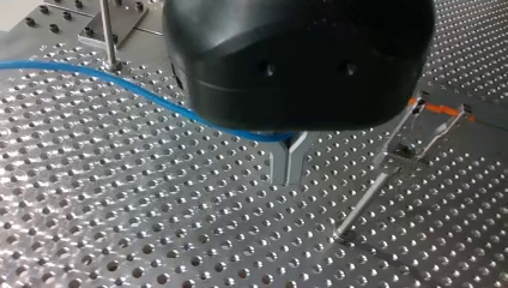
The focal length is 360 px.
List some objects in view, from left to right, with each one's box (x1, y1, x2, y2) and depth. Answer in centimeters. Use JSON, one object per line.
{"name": "metal plate", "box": [0, 26, 508, 288], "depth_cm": 32.5}
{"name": "metal plate", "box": [0, 7, 91, 59], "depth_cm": 42.3}
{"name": "metal plate", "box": [78, 4, 147, 49], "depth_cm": 47.8}
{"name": "metal post", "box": [101, 0, 117, 71], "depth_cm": 41.7}
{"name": "metal post", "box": [334, 173, 389, 239], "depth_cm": 28.6}
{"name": "metal forked rod", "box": [417, 104, 471, 160], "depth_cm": 21.9}
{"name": "metal plate", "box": [425, 0, 508, 108], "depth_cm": 58.8}

